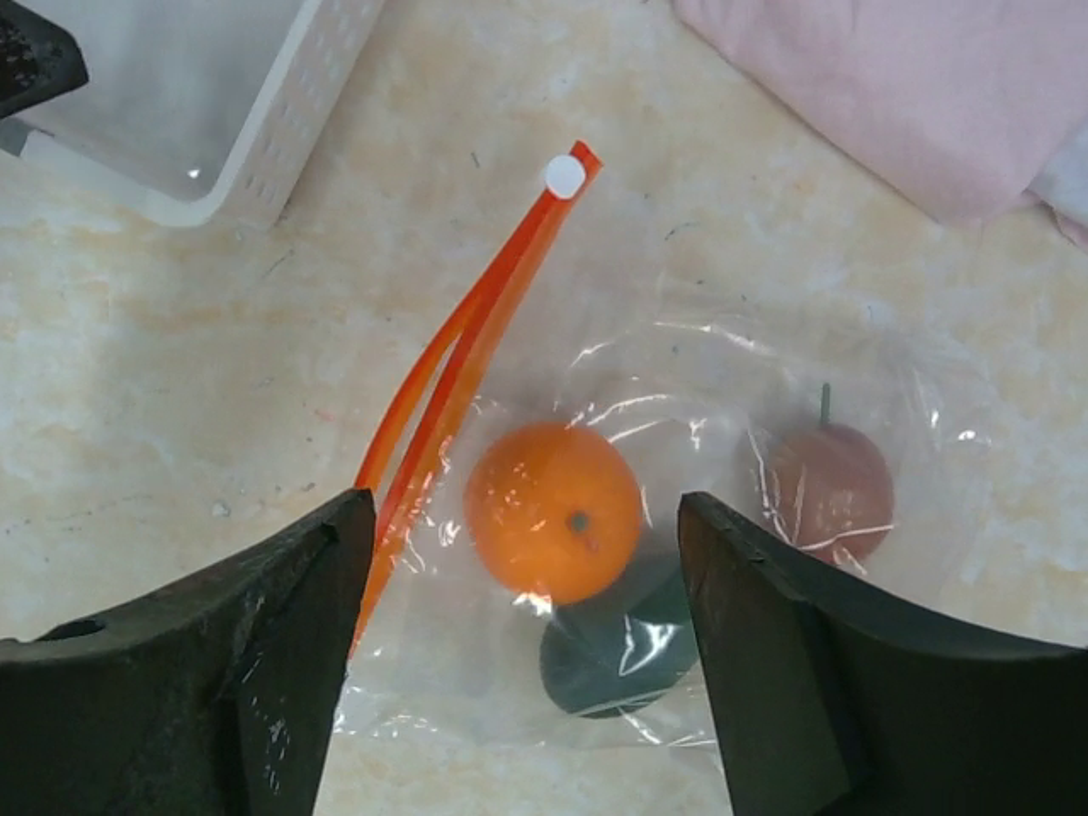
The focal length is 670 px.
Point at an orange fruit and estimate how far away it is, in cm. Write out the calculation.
Position in the image: (553, 500)
Edge pixels: (466, 485), (637, 534)
Span in the image = √((637 − 466)² + (534 − 485)²) = 178 px
Physical span ≈ 7.4 cm
Depth = focal length × physical span ÷ span in the image = 670 × 7.4 ÷ 178 = 27.9 cm
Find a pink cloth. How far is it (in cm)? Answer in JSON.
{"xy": [954, 97], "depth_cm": 27.6}
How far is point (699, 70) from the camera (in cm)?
31.9
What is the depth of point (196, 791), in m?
0.072
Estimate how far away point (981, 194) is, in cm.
29.0
